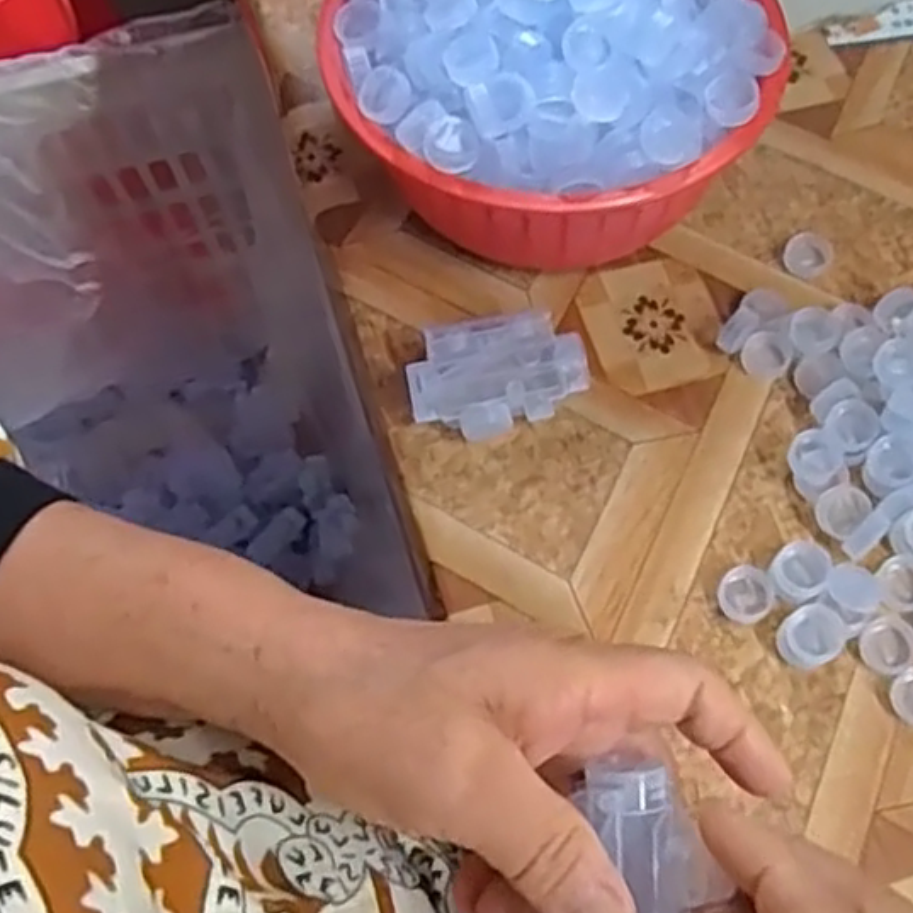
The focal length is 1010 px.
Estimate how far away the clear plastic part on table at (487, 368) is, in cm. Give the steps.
Edge pixels: (408, 393), (588, 362)
Real size ~ 7.3 cm
Size in pixels = sqrt((588 - 408)**2 + (393 - 362)**2) = 183 px
Distance from the camera = focal length * real size / size in pixels = 1010 * 7.3 / 183 = 40.3 cm
